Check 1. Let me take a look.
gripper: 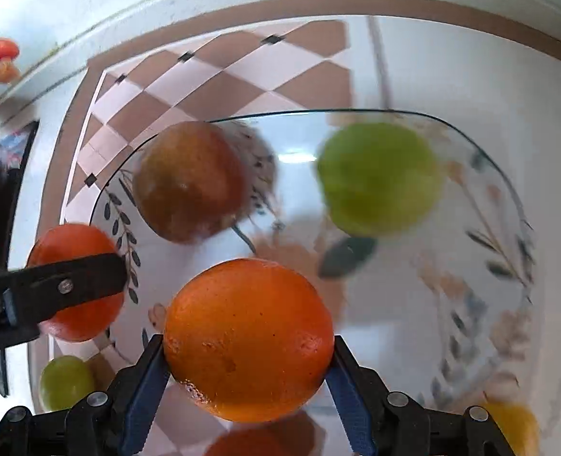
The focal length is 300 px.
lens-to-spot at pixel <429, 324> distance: 139 mm
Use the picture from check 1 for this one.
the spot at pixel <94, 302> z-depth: 110 mm
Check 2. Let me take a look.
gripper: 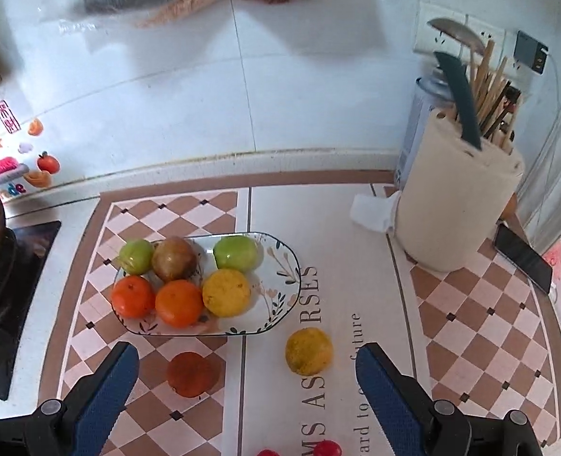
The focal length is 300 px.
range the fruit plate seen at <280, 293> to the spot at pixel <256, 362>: 99 mm
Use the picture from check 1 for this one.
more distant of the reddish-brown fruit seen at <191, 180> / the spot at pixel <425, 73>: The spot at pixel <425, 73>
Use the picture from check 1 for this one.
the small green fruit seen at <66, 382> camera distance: 157 mm
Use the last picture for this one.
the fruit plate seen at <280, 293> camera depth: 396 mm
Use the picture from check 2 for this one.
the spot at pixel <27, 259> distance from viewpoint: 463 mm
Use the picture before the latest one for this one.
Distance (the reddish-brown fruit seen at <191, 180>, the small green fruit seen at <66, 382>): 183 mm
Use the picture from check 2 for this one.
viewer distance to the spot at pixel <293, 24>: 354 mm
